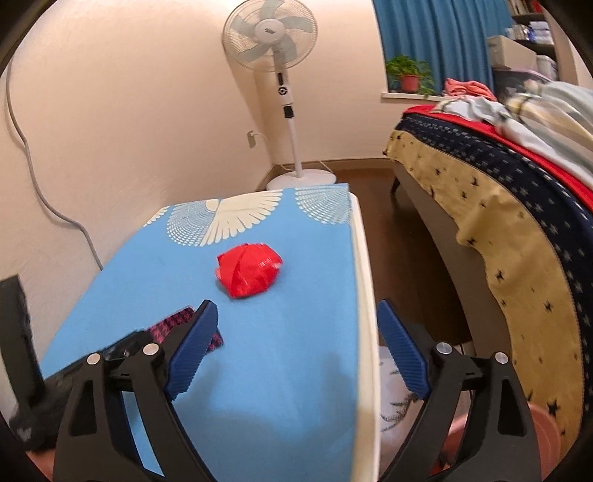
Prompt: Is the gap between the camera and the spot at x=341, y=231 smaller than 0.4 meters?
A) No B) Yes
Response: B

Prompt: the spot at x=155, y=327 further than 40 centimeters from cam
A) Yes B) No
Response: B

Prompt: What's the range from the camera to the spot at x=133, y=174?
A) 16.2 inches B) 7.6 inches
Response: A

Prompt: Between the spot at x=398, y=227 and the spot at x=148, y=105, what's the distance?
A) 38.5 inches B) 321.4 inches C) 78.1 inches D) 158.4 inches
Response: A

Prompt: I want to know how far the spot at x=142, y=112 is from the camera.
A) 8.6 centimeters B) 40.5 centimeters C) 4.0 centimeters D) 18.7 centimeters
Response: B

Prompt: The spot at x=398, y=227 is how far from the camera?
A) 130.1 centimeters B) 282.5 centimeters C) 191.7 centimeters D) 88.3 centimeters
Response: D

